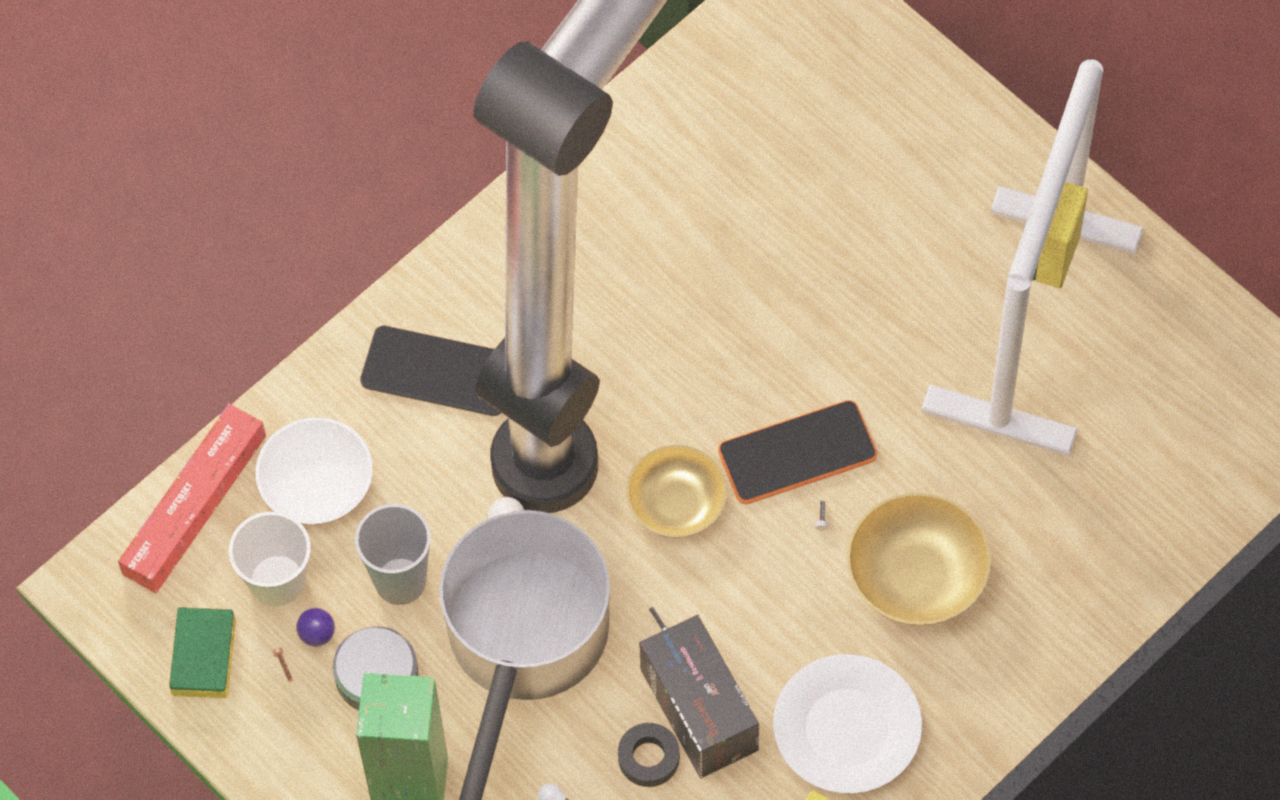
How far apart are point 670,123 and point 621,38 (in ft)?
2.390

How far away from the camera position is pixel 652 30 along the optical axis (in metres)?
5.384

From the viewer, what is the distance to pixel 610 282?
4318 millimetres

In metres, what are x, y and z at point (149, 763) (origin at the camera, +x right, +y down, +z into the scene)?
(-0.604, 0.448, 5.015)

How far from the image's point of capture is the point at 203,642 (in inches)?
162.12

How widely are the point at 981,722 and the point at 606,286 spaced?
0.625 metres

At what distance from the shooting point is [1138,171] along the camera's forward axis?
535.3 cm

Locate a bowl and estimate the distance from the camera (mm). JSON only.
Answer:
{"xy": [676, 491], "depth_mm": 4205}

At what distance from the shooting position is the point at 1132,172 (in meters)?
5.353

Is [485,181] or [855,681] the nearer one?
[855,681]

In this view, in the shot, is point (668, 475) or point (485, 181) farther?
point (485, 181)

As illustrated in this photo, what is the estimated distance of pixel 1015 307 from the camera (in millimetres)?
3976

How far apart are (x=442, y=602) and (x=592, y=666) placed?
17.4 cm

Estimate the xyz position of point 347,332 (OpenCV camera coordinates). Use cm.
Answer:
(-30.9, -7.1, 429.7)

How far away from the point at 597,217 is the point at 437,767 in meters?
0.688

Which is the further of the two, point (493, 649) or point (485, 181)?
point (485, 181)

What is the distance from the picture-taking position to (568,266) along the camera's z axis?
3822 mm

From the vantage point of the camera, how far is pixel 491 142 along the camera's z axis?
17.682 feet

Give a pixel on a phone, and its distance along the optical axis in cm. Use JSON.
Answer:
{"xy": [426, 368], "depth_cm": 426.8}
